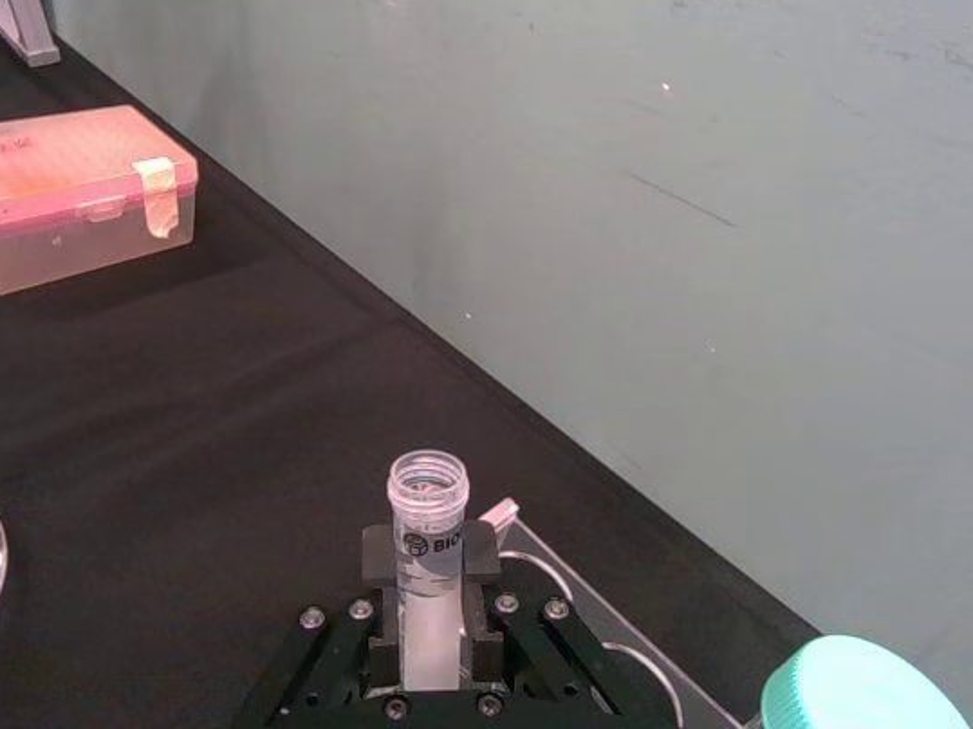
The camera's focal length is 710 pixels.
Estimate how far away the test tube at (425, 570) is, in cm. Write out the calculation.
Actual size ≈ 1.3 cm
Endpoints: (398, 570), (461, 570)
Apparent size = 461 - 398 = 63 px
Depth = focal length × actual size / apparent size = 710 × 1.3 / 63 = 14.7 cm
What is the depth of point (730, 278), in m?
0.63
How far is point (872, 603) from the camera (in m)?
0.64
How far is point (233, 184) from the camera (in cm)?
47.7
